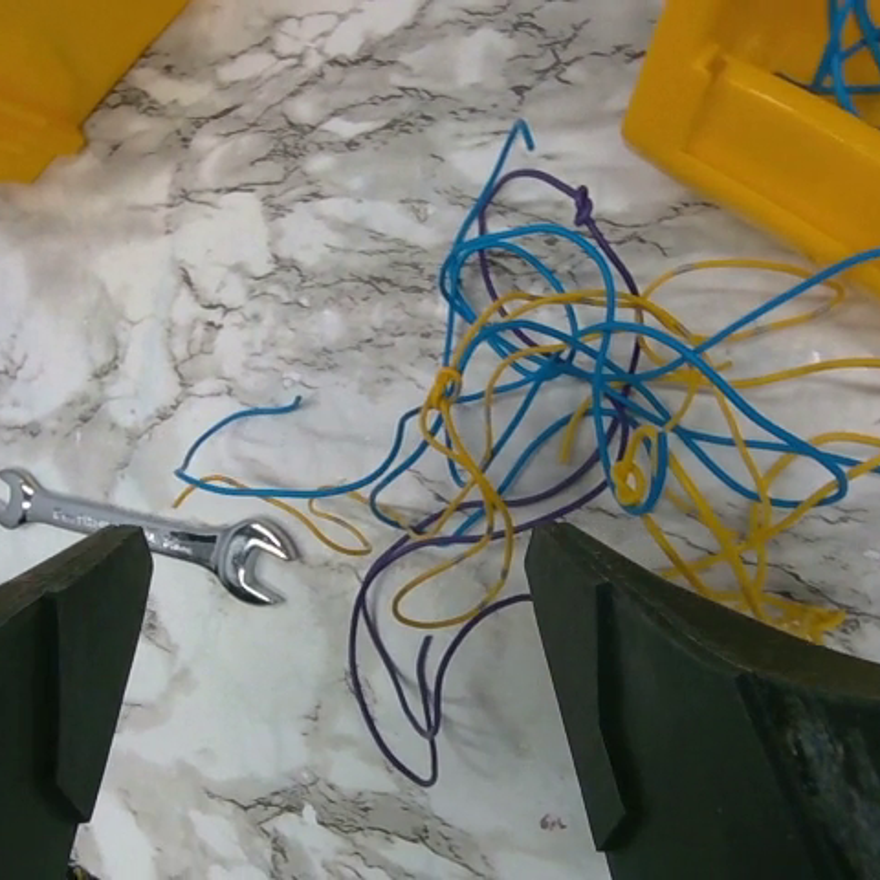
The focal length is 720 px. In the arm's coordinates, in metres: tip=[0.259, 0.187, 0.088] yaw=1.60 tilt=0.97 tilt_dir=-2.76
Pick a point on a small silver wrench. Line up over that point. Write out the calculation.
Small silver wrench: at (224, 550)
Spot straight below the gripper: (460, 511)
Gap right in the picture ≈ -0.085 m
Gap up in the picture ≈ -0.016 m
Picture right, in the arm's axes = (cos(yaw), sin(yaw)) = (cos(1.60), sin(1.60)) = (-0.029, 1.000)
Picture up, in the arm's axes = (-sin(yaw), cos(yaw)) = (-1.000, -0.029)
Move = gap right · picture right + gap up · picture up = -0.085 · (-0.029, 1.000) + (-0.016) · (-1.000, -0.029) = (0.018, -0.085) m
Target = tip + move = (0.259, 0.187) + (0.018, -0.085) = (0.277, 0.102) m
Length of the move = √(0.018² + (-0.085)²) = 0.087 m
Lined up already (within 0.02 m)? 0.087 ≥ 0.02, so no
